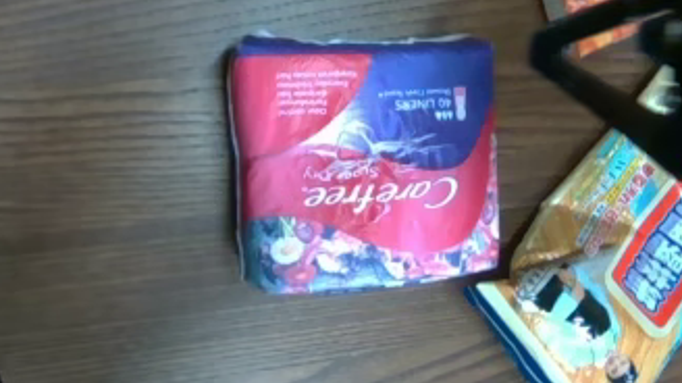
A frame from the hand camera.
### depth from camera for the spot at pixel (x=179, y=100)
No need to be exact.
The depth of the spot at pixel (x=179, y=100) is 35 centimeters.

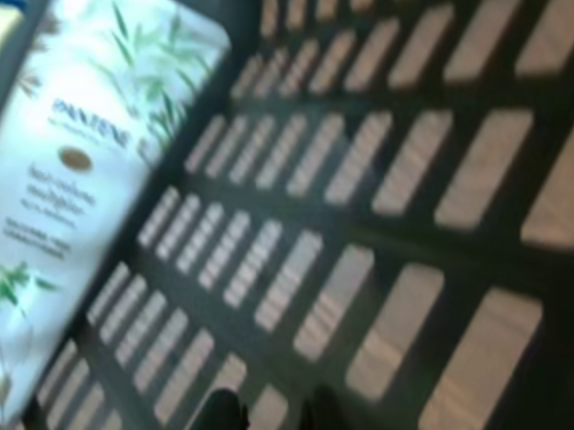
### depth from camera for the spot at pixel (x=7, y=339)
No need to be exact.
The depth of the spot at pixel (x=7, y=339) is 23 centimeters.

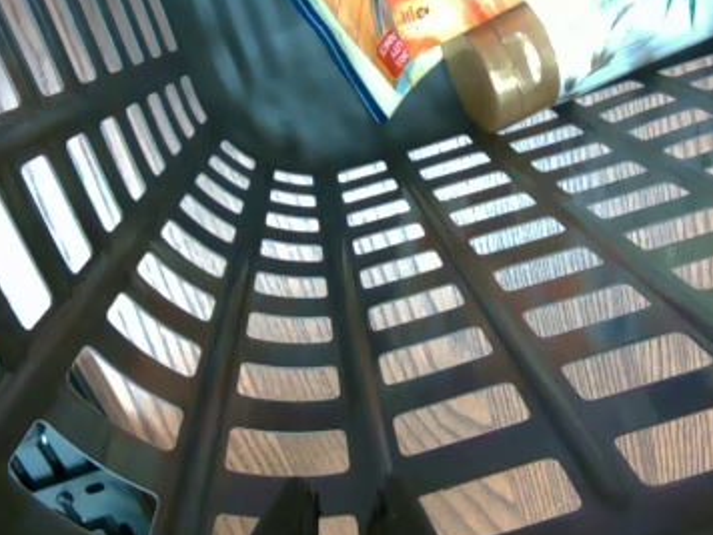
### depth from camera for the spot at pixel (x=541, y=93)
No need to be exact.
The depth of the spot at pixel (x=541, y=93) is 26 centimeters.

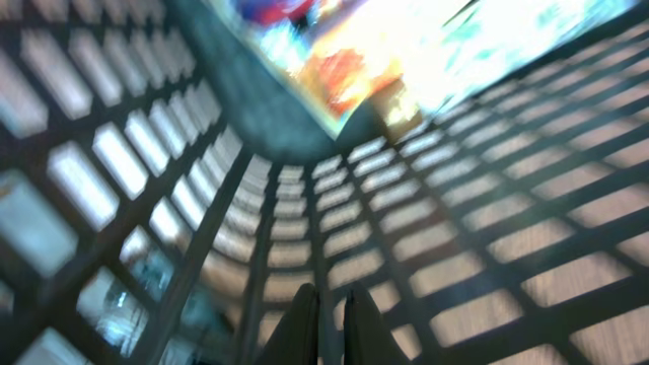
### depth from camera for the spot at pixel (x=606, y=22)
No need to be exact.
The depth of the spot at pixel (x=606, y=22) is 24 centimeters.

